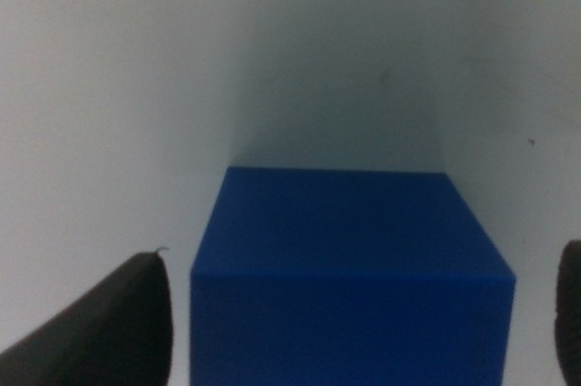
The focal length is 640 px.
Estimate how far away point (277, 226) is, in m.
0.12
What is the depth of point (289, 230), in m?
0.12
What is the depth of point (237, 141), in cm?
14.4
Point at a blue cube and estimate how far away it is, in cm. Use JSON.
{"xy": [349, 281], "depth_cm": 10.7}
